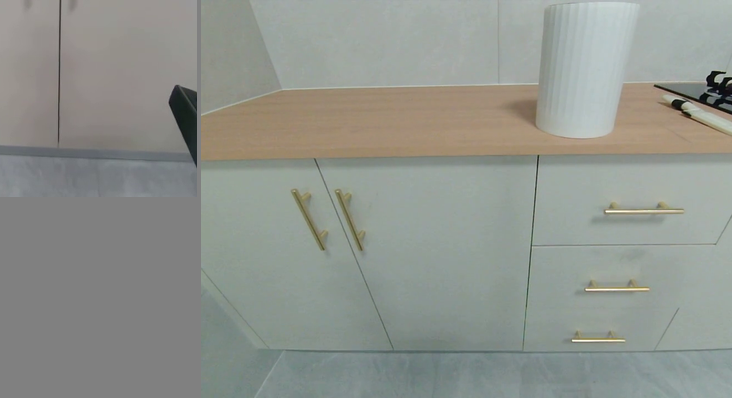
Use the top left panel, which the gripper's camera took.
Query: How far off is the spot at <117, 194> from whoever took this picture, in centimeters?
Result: 76 cm
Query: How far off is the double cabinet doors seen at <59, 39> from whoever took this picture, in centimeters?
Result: 50 cm
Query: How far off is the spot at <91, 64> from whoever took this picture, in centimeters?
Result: 54 cm
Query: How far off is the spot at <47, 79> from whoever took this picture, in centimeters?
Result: 56 cm
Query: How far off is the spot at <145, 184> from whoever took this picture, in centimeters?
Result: 79 cm
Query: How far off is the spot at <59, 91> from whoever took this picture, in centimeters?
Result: 58 cm
